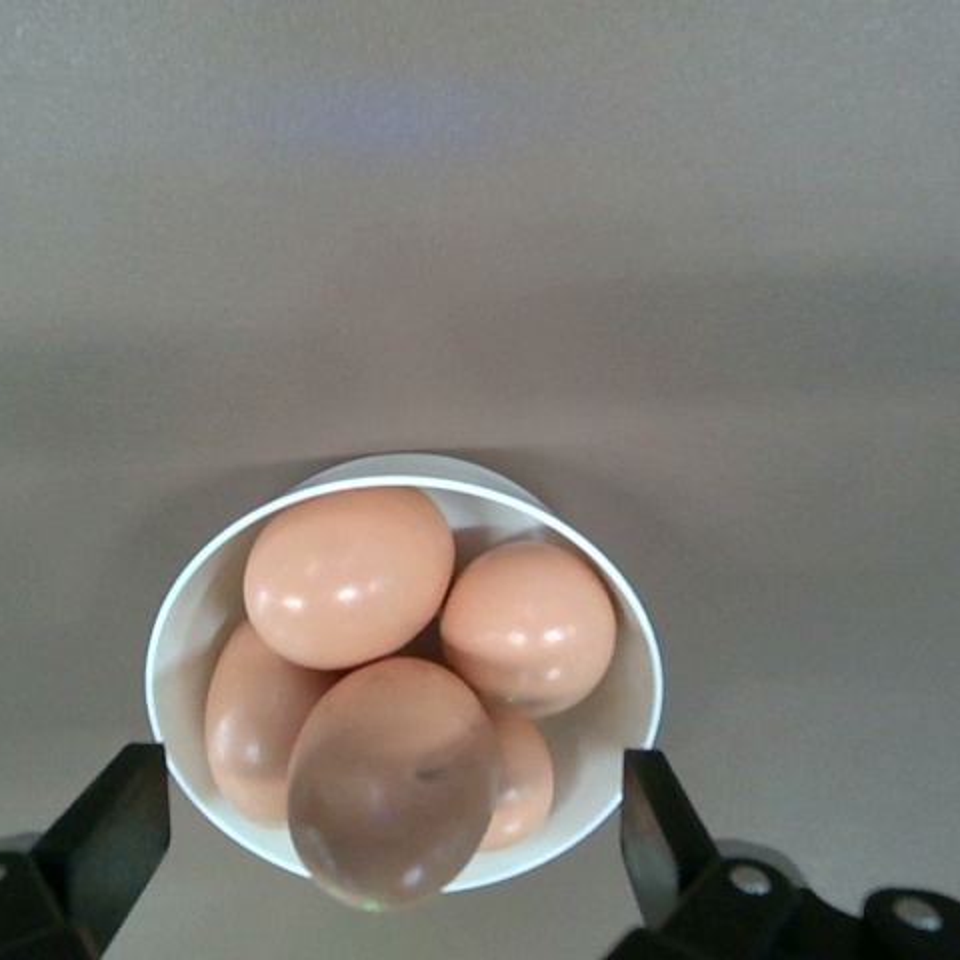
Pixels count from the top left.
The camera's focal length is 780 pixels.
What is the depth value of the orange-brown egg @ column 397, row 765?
14.9 cm
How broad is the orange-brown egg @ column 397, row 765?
4.1 cm
